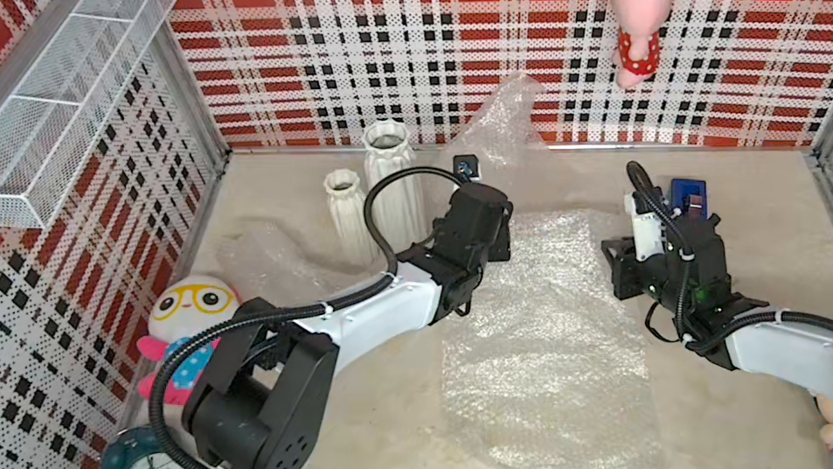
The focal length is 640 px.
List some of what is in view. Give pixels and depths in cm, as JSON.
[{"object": "short white ribbed vase", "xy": [344, 186], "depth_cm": 96.0}, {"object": "blue box", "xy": [693, 197], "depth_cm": 107.2}, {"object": "tall white ribbed vase", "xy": [386, 140], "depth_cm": 97.0}, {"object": "owl plush toy", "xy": [193, 305], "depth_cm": 93.1}, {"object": "crumpled bubble wrap pile", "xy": [508, 143], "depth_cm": 119.3}]
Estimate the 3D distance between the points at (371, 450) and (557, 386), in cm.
27.5
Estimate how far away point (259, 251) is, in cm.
98.3
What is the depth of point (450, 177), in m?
0.817
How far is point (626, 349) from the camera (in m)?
0.944
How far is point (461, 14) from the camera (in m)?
1.057
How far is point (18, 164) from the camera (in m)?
0.704
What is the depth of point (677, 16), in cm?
107.4
